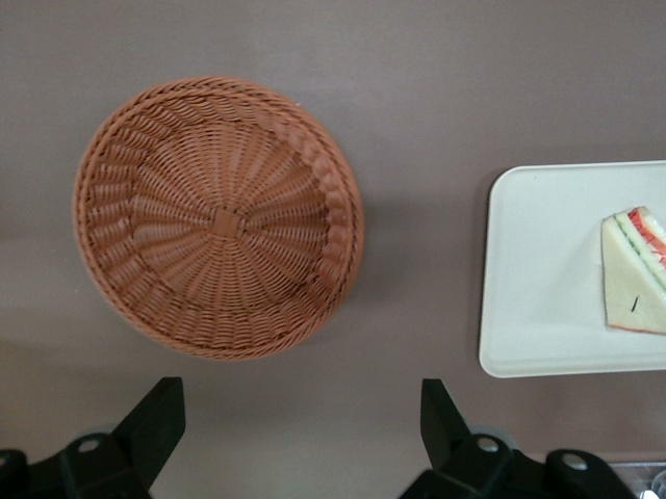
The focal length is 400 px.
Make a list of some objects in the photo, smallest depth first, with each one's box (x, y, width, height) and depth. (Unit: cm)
1. brown wicker basket: [74, 77, 289, 283], 44.4 cm
2. white rectangular tray: [480, 161, 186, 216], 49.5 cm

